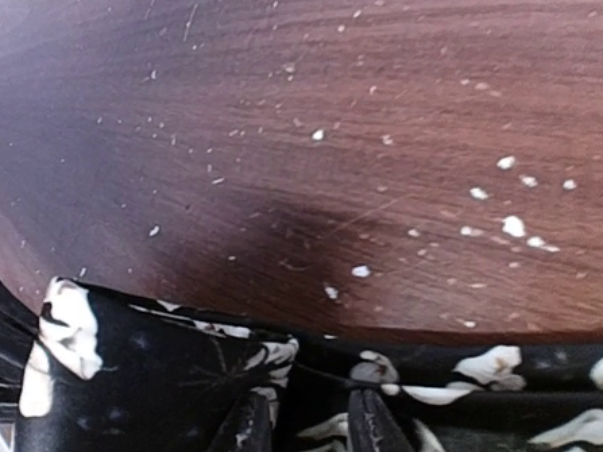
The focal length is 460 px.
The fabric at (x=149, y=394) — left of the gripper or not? Yes.
